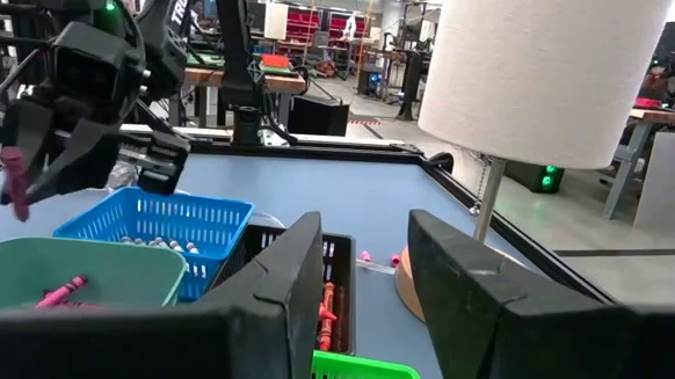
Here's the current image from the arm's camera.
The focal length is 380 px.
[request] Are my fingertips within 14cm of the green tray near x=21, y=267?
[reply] No.
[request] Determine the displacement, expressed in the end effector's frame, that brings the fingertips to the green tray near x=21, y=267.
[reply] Left by 26.1cm, down by 12.6cm, forward by 16.3cm.
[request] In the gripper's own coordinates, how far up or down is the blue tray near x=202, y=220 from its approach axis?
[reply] Down by 14.8cm.
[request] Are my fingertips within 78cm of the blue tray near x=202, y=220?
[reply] Yes.
